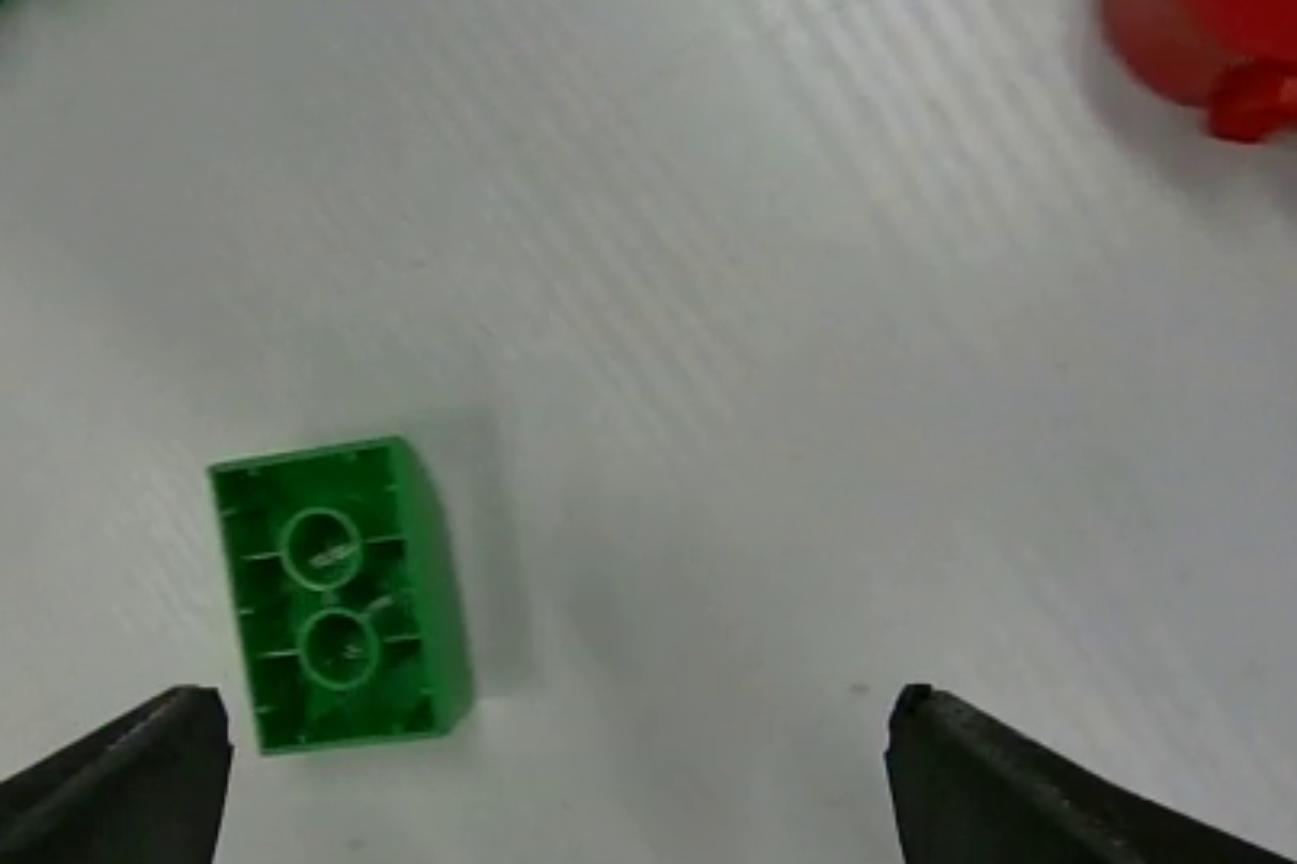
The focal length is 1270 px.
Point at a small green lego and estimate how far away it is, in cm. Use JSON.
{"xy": [329, 528], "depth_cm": 19.9}
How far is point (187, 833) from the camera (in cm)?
13.6
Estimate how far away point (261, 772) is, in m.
0.225
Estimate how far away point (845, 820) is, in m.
0.209
